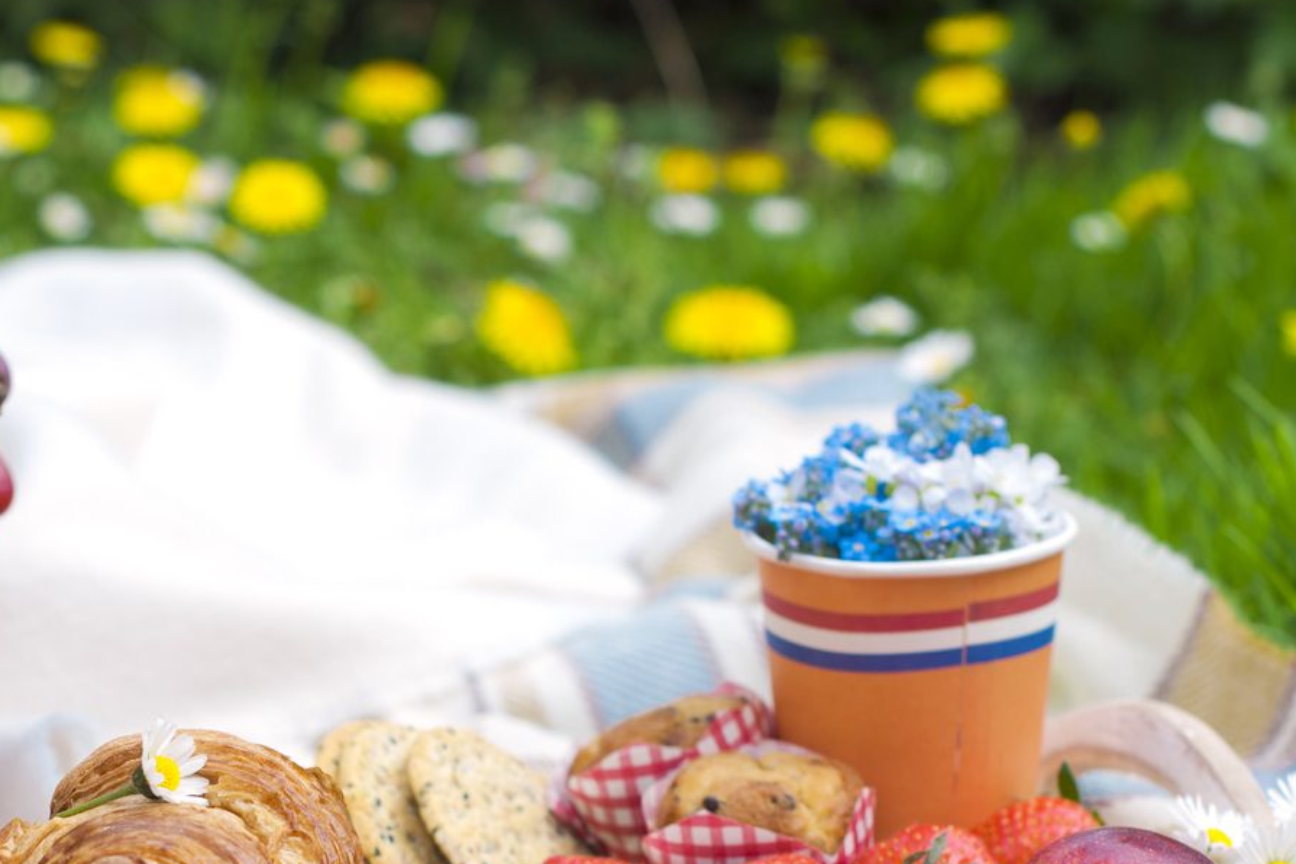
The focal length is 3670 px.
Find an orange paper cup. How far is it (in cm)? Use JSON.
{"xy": [917, 673], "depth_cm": 79.5}
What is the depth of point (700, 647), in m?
0.931
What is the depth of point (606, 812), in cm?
81.6
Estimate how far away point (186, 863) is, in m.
0.650
